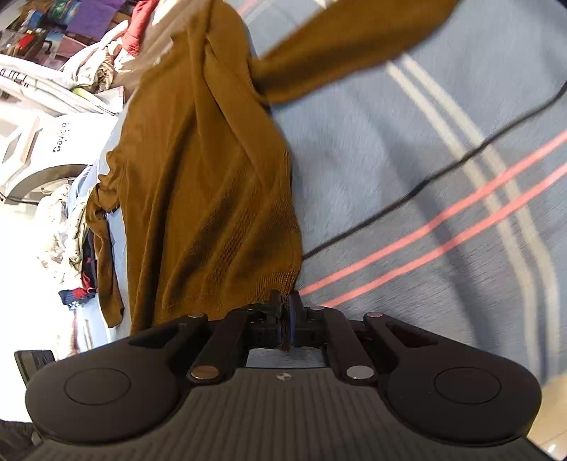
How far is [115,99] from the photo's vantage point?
961mm

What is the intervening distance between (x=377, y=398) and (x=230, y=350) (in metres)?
0.041

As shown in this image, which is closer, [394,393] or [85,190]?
[394,393]

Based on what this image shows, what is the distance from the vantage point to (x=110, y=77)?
87.6cm

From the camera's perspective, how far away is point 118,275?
40.7cm

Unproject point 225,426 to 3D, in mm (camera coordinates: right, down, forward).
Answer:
(-11, 37, 39)

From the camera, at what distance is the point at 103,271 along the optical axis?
1.287ft

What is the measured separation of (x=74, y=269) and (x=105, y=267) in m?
0.194

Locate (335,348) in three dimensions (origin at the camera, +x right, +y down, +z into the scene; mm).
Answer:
(14, 32, 67)

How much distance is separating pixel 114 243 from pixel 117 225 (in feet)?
0.117

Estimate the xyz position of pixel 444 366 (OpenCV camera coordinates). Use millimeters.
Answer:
(41, 34, 52)

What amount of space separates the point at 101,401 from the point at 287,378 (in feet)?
0.143

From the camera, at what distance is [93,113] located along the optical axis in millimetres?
896

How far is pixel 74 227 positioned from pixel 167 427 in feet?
2.409

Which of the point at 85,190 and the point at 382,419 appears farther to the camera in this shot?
the point at 85,190

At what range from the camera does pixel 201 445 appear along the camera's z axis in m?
0.033

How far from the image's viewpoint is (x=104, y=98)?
3.031ft

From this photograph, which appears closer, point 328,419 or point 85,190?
point 328,419

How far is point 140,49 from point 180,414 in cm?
131.6

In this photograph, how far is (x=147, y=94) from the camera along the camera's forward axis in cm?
42.2

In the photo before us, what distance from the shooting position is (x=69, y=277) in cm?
48.5
